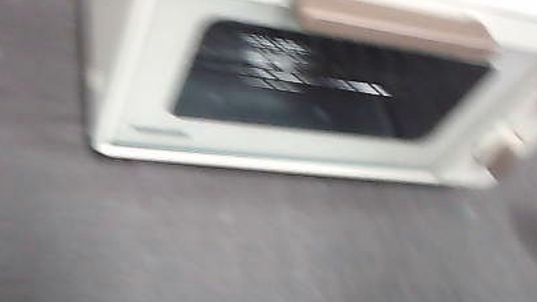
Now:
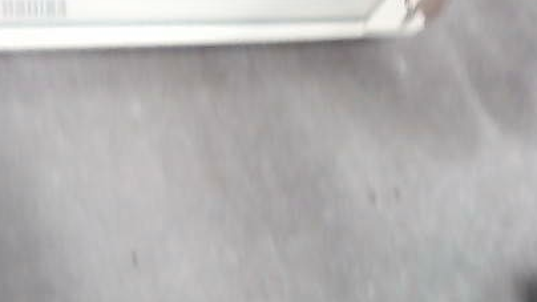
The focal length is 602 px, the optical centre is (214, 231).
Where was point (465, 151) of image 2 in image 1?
[526, 295]
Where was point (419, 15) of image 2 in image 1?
[486, 171]
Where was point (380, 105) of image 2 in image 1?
[446, 243]
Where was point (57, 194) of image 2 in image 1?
[154, 274]
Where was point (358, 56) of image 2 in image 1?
[429, 199]
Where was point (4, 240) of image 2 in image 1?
out of view
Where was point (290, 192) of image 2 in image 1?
out of view
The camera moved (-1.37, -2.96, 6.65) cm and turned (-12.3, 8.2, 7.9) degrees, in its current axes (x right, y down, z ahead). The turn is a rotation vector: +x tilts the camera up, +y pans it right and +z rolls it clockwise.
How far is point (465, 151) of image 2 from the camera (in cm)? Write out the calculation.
Match in image 1: (526, 295)
Lens distortion: small
With the camera's turn undone = (526, 295) rotated by (12.3, -8.2, -7.9) degrees = (422, 130)
Disparity in x = 422 - 465 = -43 px
Pixels from centre = 422 - 214 = 208 px
Depth = (focal length * move right - pixels from centre * move ahead) / disparity = (602 * (-1.37) - 208 * 6.65) / (-43) = (-824.74 - 1383.2) / (-43) = -2207.94 / (-43) = 51.3 cm
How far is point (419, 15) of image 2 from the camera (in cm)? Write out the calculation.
Match in image 1: (486, 171)
Lens distortion: small
With the camera's turn undone = (486, 171) rotated by (12.3, -8.2, -7.9) degrees = (379, 11)
Disparity in x = 379 - 419 = -40 px
Pixels from centre = 379 - 214 = 165 px
Depth = (focal length * move right - pixels from centre * move ahead) / disparity = (602 * (-1.37) - 165 * 6.65) / (-40) = (-824.74 - 1097.25) / (-40) = -1921.99 / (-40) = 48.0 cm
